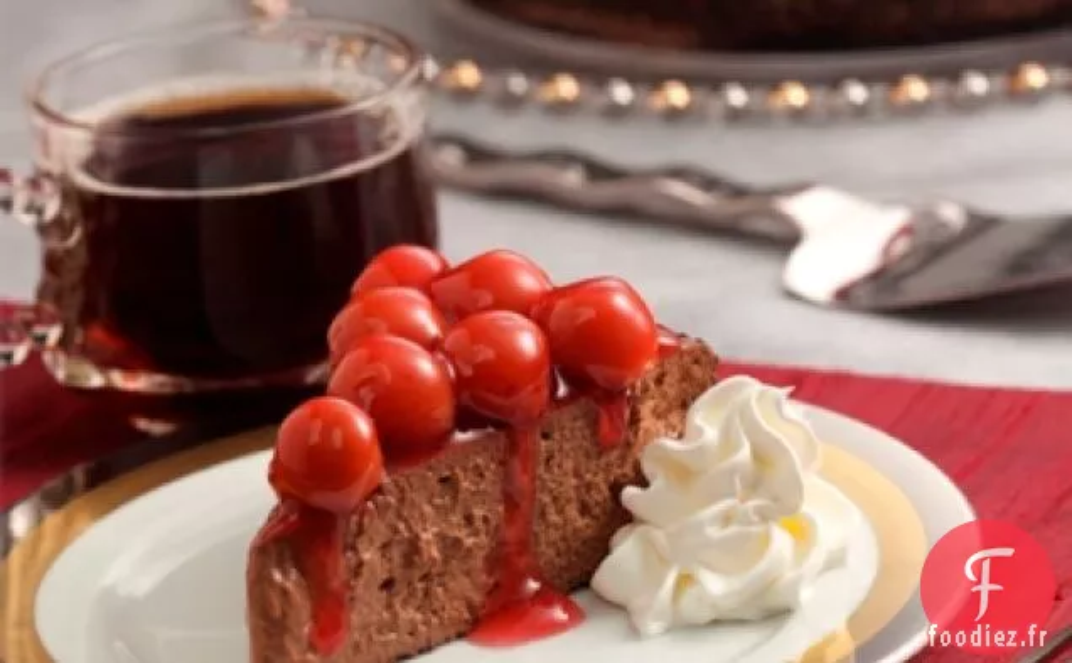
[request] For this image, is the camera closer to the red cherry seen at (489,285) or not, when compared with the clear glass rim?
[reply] Yes.
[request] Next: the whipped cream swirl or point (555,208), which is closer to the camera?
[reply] The whipped cream swirl.
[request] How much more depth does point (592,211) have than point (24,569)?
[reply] 22.2 cm.
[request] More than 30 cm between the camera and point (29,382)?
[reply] Yes.
